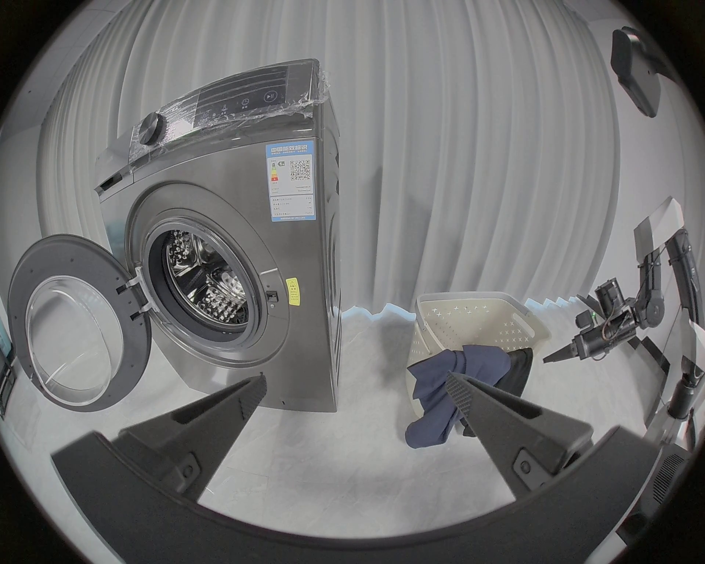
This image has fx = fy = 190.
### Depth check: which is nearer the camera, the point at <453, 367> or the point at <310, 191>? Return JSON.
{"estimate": "point at <310, 191>"}

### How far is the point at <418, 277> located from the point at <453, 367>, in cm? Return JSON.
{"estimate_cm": 61.0}

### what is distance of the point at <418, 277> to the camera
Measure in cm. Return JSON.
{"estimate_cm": 90.7}

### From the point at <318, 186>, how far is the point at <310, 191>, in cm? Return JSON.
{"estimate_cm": 1.3}

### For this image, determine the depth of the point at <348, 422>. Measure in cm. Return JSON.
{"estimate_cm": 52.9}

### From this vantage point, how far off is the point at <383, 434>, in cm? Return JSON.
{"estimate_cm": 49.1}

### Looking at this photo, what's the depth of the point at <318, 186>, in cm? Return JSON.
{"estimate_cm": 24.5}

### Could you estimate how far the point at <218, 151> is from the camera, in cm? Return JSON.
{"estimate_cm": 20.8}

